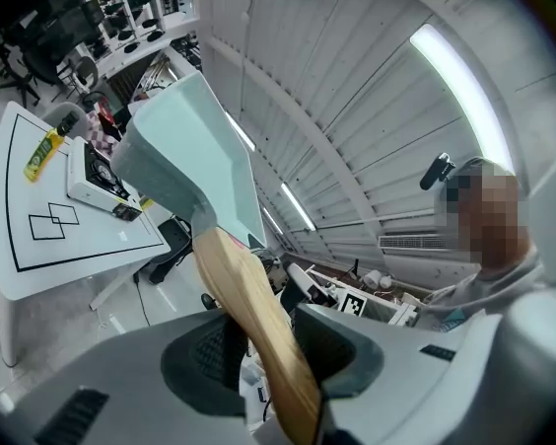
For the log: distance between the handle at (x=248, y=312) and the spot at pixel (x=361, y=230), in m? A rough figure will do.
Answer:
Just about 2.95 m.
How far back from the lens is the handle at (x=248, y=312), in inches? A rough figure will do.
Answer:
Around 3 in.
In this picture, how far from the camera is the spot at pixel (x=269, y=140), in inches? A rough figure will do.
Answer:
It's 127 in away.
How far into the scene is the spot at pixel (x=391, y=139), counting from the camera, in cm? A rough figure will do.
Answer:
The camera is 127 cm from the spot at pixel (x=391, y=139).
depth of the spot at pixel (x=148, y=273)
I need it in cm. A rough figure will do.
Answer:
Roughly 135 cm from the viewpoint.
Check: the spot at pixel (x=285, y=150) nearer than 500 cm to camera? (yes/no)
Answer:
Yes.
